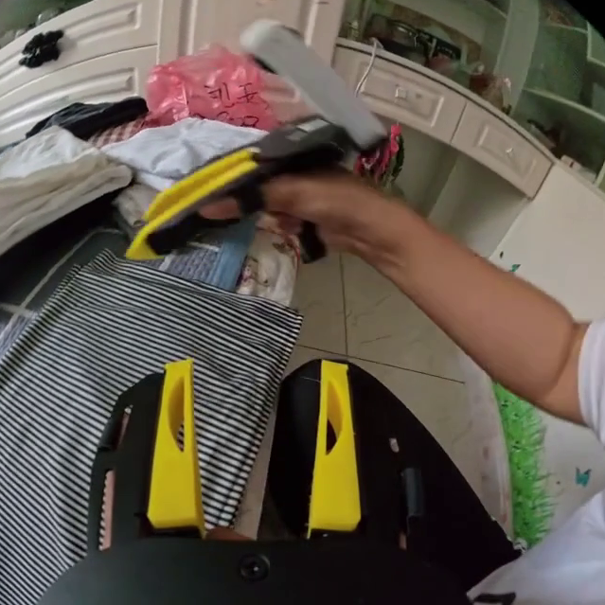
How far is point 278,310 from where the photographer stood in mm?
329

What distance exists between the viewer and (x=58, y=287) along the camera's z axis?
0.852 ft

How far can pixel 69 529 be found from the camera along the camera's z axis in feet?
0.321

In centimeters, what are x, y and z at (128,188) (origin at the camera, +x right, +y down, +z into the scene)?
(-26.4, -19.8, 35.6)

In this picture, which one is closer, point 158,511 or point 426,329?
point 158,511

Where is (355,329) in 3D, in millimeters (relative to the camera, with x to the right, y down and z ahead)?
(229, 107, 1141)

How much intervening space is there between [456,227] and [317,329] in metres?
0.988

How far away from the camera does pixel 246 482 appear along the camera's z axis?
18.5cm

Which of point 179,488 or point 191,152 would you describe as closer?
point 179,488

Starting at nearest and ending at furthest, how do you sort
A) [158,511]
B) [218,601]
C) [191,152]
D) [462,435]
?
[218,601]
[158,511]
[191,152]
[462,435]

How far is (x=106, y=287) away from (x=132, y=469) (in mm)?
305

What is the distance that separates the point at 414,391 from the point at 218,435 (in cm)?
97.2

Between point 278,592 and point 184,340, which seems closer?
point 278,592

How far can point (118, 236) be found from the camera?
0.353 metres

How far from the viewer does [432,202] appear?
146.9 cm

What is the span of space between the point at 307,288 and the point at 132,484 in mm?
1197

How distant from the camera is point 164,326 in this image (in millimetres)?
262

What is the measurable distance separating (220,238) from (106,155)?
245 millimetres

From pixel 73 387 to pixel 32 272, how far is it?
0.236 m

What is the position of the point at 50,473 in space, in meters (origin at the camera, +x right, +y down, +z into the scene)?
(-0.210, 0.132, 0.122)

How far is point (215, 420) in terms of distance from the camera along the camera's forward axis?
209 millimetres

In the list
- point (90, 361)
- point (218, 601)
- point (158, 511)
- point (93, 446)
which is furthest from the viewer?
point (90, 361)

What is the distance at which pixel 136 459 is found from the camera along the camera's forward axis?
0.195ft
